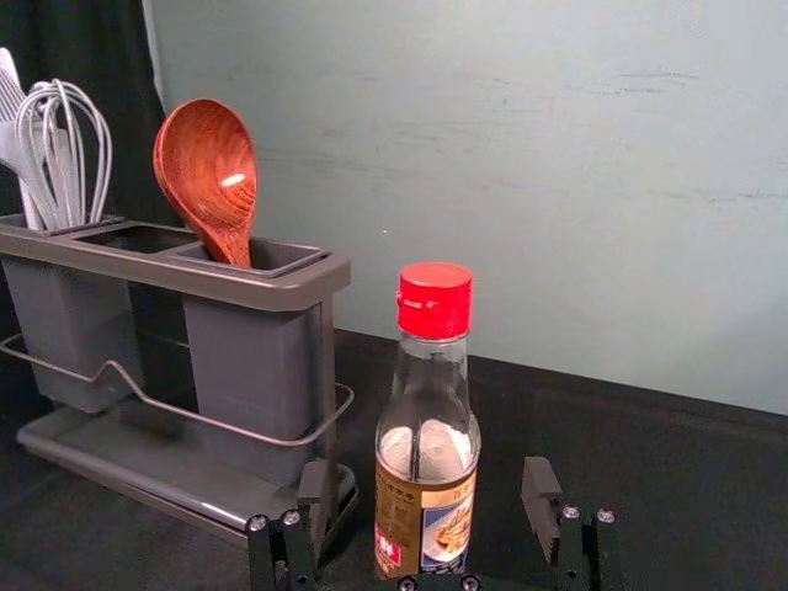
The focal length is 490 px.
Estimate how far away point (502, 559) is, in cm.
27.7
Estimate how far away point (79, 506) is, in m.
0.301
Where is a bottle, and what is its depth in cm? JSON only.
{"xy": [426, 431], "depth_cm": 19.9}
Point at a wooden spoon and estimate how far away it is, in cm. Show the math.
Pixel: (208, 171)
Edges: (205, 99), (205, 248)
Span in the image = 248 − 99 = 149 px
Physical span ≈ 7.6 cm
Depth = focal length × physical span / span in the image = 490 × 7.6 / 149 = 25.0 cm
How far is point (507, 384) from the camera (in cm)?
45.6
